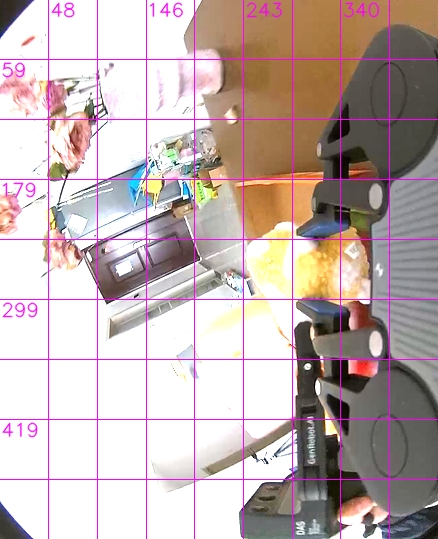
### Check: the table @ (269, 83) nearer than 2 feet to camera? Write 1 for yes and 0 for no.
1

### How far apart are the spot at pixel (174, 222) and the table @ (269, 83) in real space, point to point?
About 14.9 feet apart.

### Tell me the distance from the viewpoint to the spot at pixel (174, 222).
The camera is 15.1 feet from the spot at pixel (174, 222).

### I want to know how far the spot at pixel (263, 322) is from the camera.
It's roughly 1.8 feet from the lens.

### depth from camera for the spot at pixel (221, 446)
That's 11.5 feet.

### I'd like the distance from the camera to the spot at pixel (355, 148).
The camera is 0.2 feet from the spot at pixel (355, 148).

